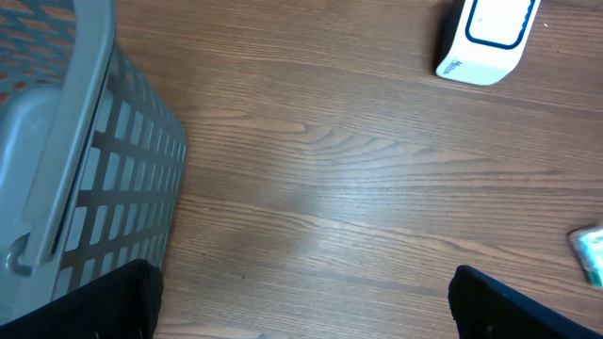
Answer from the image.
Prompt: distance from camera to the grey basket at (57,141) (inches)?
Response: approximately 5.3 in

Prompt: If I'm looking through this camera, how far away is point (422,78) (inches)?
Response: approximately 17.3 in

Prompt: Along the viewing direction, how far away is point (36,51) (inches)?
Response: approximately 11.0 in

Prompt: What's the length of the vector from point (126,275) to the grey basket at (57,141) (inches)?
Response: approximately 3.6 in

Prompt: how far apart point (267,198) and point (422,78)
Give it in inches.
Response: approximately 11.0 in

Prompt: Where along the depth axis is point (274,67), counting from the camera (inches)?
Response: approximately 17.1 in

